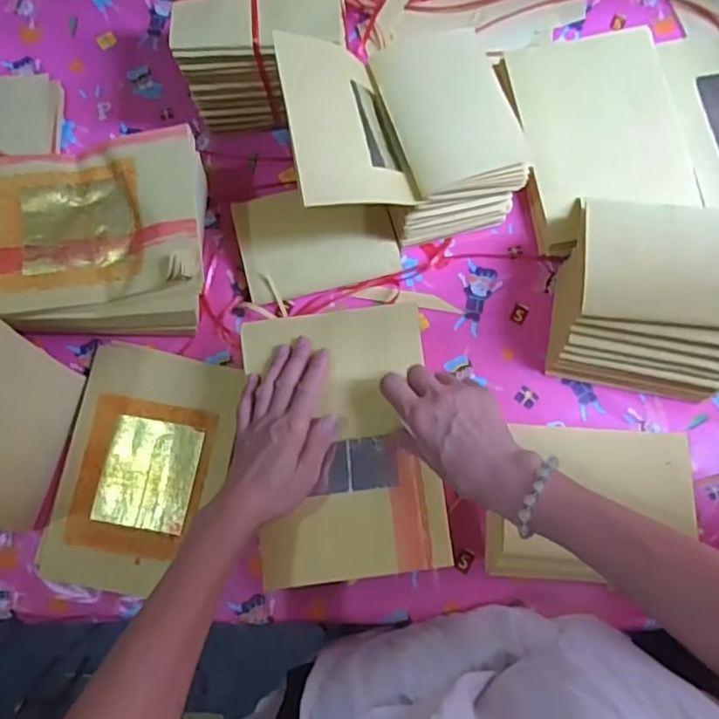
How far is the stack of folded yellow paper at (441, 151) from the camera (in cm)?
62.2
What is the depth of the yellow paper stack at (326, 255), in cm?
65.5
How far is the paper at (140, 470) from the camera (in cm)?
61.2
